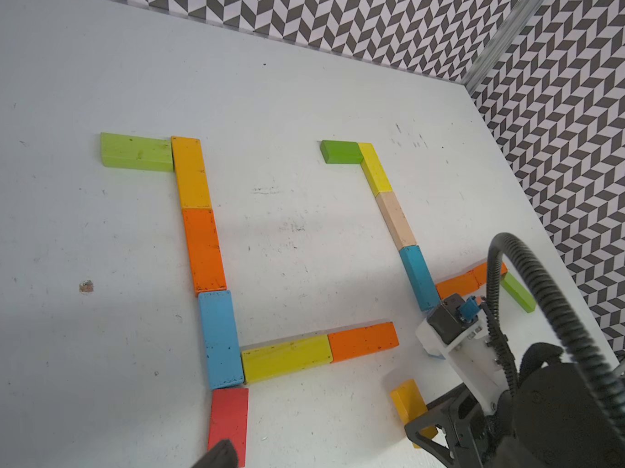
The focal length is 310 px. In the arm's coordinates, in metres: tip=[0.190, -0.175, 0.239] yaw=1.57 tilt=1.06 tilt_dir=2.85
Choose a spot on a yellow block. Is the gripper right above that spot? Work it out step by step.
Yellow block: pixel (270, 361)
Going straight down, the gripper lands at: (238, 453)
Error right in the picture ≈ 0.016 m
Error up in the picture ≈ 0.073 m
Picture right, in the arm's axes = (cos(yaw), sin(yaw)) = (cos(1.57), sin(1.57)) = (0.001, 1.000)
Picture up, in the arm's axes = (-sin(yaw), cos(yaw)) = (-1.000, 0.001)
Move = error right · picture right + error up · picture up = 0.016 · (0.001, 1.000) + 0.073 · (-1.000, 0.001) = (-0.073, 0.016) m
Goal = tip + move = (0.190, -0.175) + (-0.073, 0.016) = (0.117, -0.159) m
Length of the move = √((-0.073)² + 0.016²) = 0.075 m
Lined up (within 0.02 m)? 0.075 ≥ 0.02, so no
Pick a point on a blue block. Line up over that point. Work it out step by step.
Blue block: pixel (215, 303)
Going straight down, the gripper lands at: (238, 453)
Error right in the picture ≈ -0.043 m
Error up in the picture ≈ 0.118 m
Picture right, in the arm's axes = (cos(yaw), sin(yaw)) = (cos(1.57), sin(1.57)) = (0.001, 1.000)
Picture up, in the arm's axes = (-sin(yaw), cos(yaw)) = (-1.000, 0.001)
Move = error right · picture right + error up · picture up = -0.043 · (0.001, 1.000) + 0.118 · (-1.000, 0.001) = (-0.118, -0.043) m
Goal = tip + move = (0.190, -0.175) + (-0.118, -0.043) = (0.072, -0.218) m
Length of the move = √((-0.118)² + (-0.043)²) = 0.126 m
Lined up before the move (within 0.02 m)? 0.126 ≥ 0.02, so no
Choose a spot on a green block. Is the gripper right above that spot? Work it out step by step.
Green block: pixel (130, 153)
Going straight down, the gripper lands at: (238, 453)
Error right in the picture ≈ -0.153 m
Error up in the picture ≈ 0.254 m
Picture right, in the arm's axes = (cos(yaw), sin(yaw)) = (cos(1.57), sin(1.57)) = (0.001, 1.000)
Picture up, in the arm's axes = (-sin(yaw), cos(yaw)) = (-1.000, 0.001)
Move = error right · picture right + error up · picture up = -0.153 · (0.001, 1.000) + 0.254 · (-1.000, 0.001) = (-0.254, -0.153) m
Goal = tip + move = (0.190, -0.175) + (-0.254, -0.153) = (-0.064, -0.328) m
Length of the move = √((-0.254)² + (-0.153)²) = 0.297 m
Lined up (within 0.02 m)? 0.297 ≥ 0.02, so no
